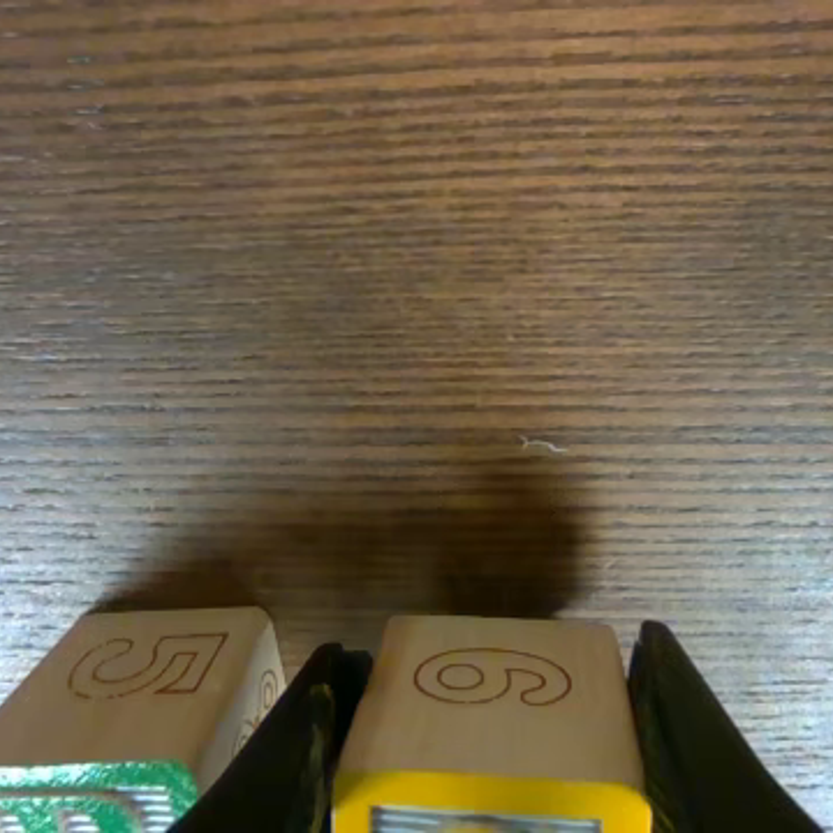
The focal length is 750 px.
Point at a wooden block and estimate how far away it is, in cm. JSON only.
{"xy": [491, 739], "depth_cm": 7.3}
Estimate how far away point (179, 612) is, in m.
0.107
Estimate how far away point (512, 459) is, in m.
0.103
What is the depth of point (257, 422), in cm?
10.3
